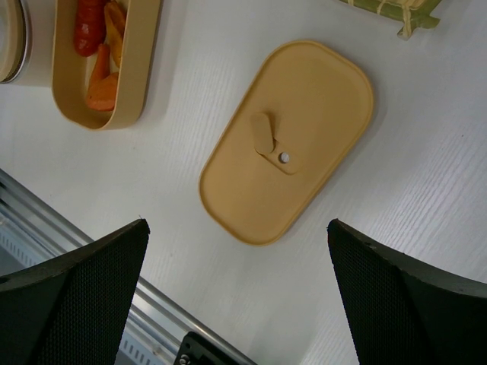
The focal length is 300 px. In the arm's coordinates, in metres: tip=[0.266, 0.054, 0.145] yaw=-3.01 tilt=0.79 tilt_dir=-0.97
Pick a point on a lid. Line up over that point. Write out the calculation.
Lid: at (303, 113)
Spot straight below the gripper: (298, 184)
Error right in the image ≈ 0.002 m
Error up in the image ≈ 0.061 m
Image right, in the arm's axes = (cos(yaw), sin(yaw)) = (cos(-3.01), sin(-3.01)) = (-0.991, -0.131)
Image up, in the arm's axes = (-sin(yaw), cos(yaw)) = (0.131, -0.991)
Move = error right · image right + error up · image up = 0.002 · (-0.991, -0.131) + 0.061 · (0.131, -0.991) = (0.006, -0.061) m
New position = tip + move = (0.266, 0.054) + (0.006, -0.061) = (0.272, -0.007) m
Distance to move = √(0.006² + (-0.061)²) = 0.061 m
Lined up before the move (within 0.02 m)? 0.061 ≥ 0.02, so no
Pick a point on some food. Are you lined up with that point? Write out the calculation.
Food: at (90, 32)
Spot straight below the gripper: (298, 184)
Error right in the image ≈ -0.222 m
Error up in the image ≈ 0.147 m
Image right, in the arm's axes = (cos(yaw), sin(yaw)) = (cos(-3.01), sin(-3.01)) = (-0.991, -0.131)
Image up, in the arm's axes = (-sin(yaw), cos(yaw)) = (0.131, -0.991)
Move = error right · image right + error up · image up = -0.222 · (-0.991, -0.131) + 0.147 · (0.131, -0.991) = (0.239, -0.117) m
New position = tip + move = (0.266, 0.054) + (0.239, -0.117) = (0.505, -0.063) m
Distance to move = √(0.239² + (-0.117)²) = 0.266 m
Lined up (within 0.02 m)? 0.266 ≥ 0.02, so no
